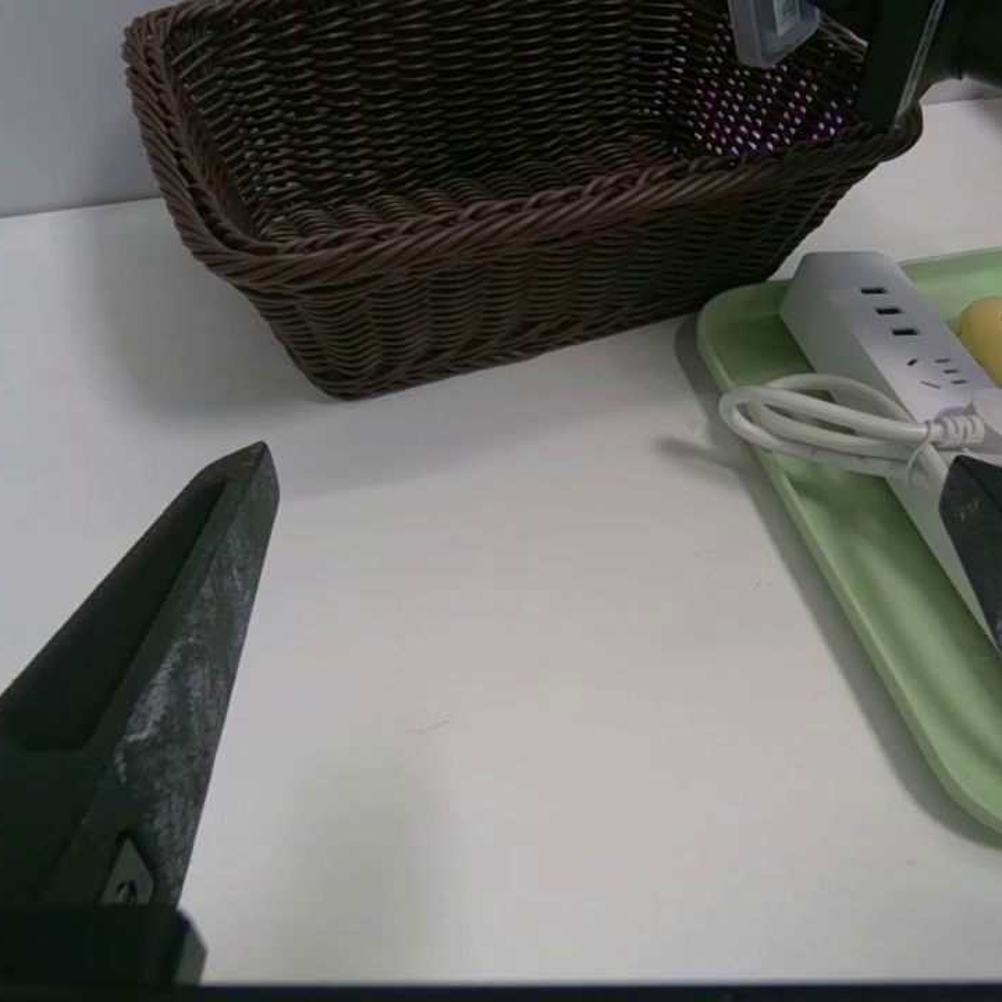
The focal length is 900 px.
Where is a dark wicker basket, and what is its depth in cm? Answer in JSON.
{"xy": [479, 178], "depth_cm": 47.8}
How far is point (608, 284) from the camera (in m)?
0.373
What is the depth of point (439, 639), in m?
0.312
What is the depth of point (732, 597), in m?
0.326
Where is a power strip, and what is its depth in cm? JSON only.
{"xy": [876, 338], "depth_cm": 36.3}
